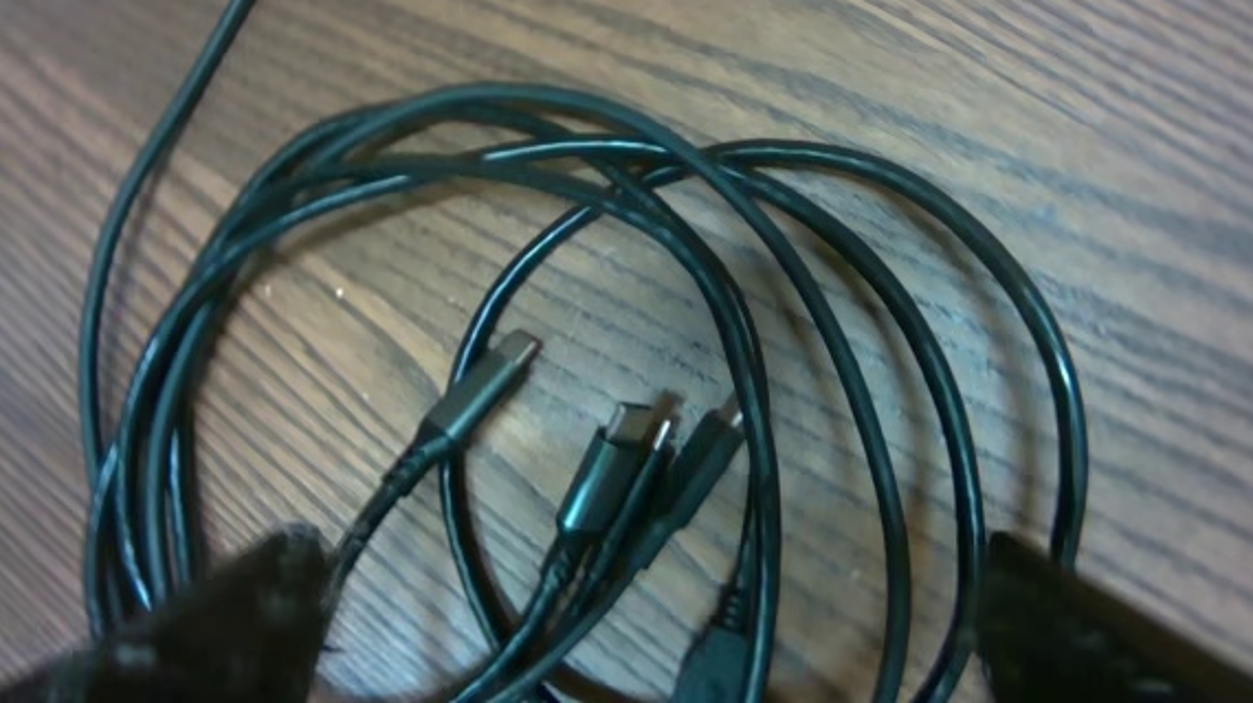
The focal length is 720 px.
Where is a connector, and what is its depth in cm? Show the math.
Location: (634, 431)
Opposite edges: (566, 535), (651, 407)
Size in pixels = sqrt((651 - 566)^2 + (535 - 407)^2) = 154 px
Actual size: about 3.2 cm
Distance from the camera = focal length * actual size / size in pixels = 720 * 3.2 / 154 = 15.0 cm
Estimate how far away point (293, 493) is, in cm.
17.2
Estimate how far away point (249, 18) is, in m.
0.186
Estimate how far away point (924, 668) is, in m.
0.148
